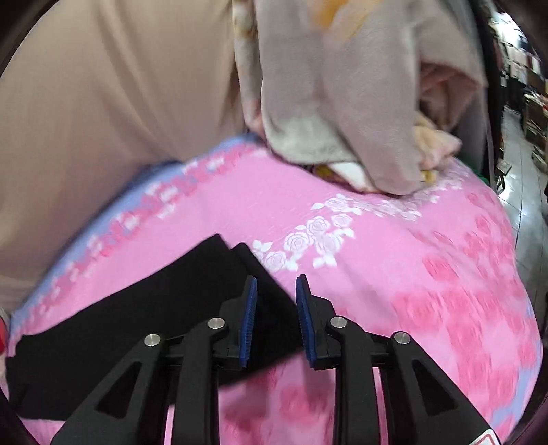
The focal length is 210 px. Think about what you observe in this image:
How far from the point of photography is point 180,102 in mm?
320

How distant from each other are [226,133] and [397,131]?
33.7 centimetres

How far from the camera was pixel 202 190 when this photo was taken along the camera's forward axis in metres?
0.330

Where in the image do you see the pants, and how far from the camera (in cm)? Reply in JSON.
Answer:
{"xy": [144, 314], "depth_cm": 16.6}

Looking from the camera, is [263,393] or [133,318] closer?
[263,393]

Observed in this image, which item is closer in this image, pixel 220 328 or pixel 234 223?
pixel 220 328

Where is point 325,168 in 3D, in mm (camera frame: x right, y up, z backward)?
(69, 85, -278)

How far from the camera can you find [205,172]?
0.373 m

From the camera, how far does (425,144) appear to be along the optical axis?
21.8 cm

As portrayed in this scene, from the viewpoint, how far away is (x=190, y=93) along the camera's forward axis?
0.319m

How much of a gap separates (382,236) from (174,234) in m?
0.249

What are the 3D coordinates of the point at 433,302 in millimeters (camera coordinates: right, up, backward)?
(119, -54, -120)

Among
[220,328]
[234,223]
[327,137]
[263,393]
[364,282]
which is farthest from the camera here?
[327,137]

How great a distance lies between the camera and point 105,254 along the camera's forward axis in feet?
0.960

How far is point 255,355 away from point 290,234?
0.396 ft

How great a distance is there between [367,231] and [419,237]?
0.173 feet

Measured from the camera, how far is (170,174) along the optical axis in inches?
16.21

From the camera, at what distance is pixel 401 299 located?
13.2cm
